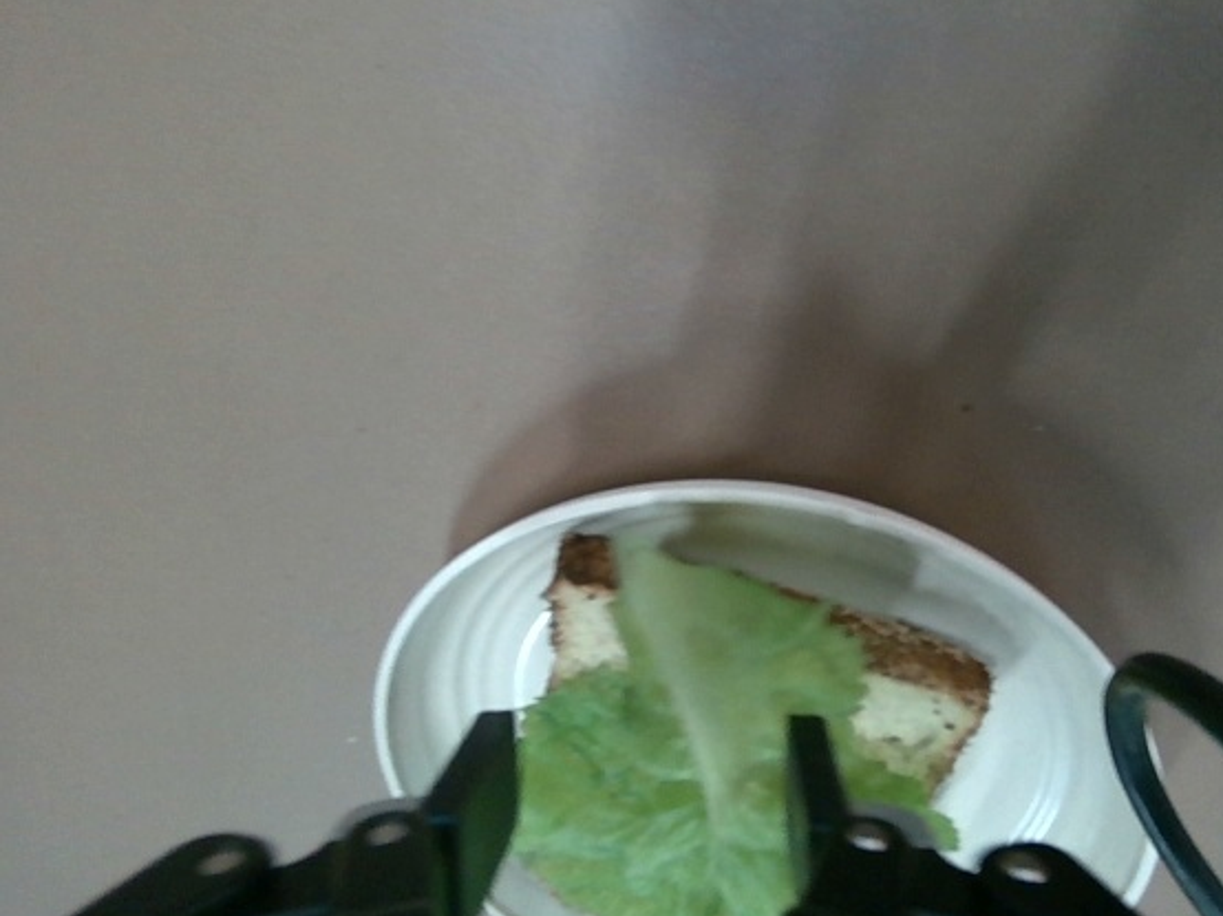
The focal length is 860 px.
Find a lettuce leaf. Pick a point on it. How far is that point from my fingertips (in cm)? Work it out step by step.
Where the fingertips would meet: pixel (655, 760), depth ~ 16.4 cm
Lettuce leaf: pixel (654, 760), depth ~ 18.9 cm
Forward = object depth - fingertip depth = 18.9 - 16.4 = 2.5 cm
Right of the fingertips ~ -0.2 cm
Down from the fingertips ~ 0.9 cm
Distance = sqrt(forward**2 + right**2 + down**2) = sqrt(2.5**2 + (-0.2)**2 + 0.9**2) = 2.7 cm
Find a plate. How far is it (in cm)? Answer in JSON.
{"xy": [469, 645], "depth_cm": 21.9}
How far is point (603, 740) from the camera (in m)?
0.194
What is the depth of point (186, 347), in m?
0.211
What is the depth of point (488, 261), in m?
0.185
